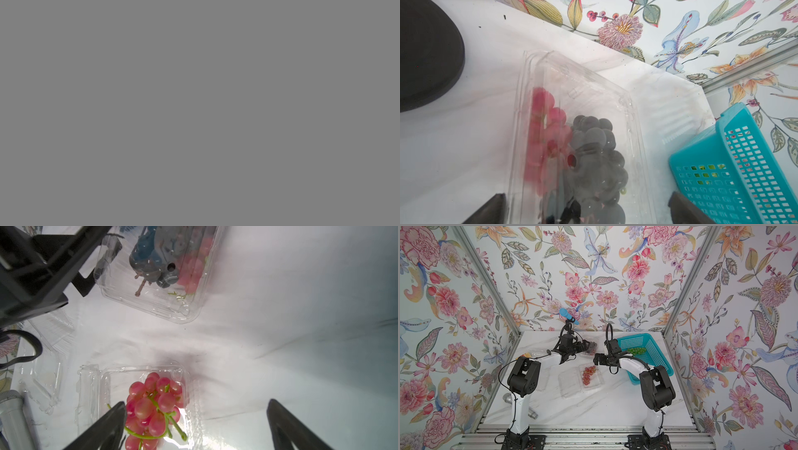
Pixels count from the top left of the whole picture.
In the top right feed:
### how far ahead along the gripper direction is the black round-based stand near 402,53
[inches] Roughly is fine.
Approx. 3 in

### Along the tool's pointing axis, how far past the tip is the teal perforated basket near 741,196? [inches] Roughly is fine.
Approx. 3 in

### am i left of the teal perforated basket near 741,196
Yes

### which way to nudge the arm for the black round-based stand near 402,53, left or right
Left

